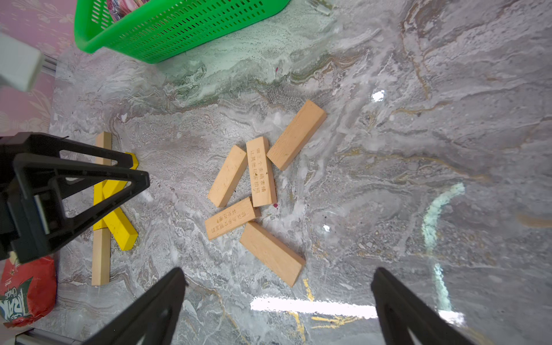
distance camera the tan wood building block near 309,118
No need to be exact.
206 mm
Measure the width of the tan wood building block near 309,118 from the image. No need to be exact.
27 mm
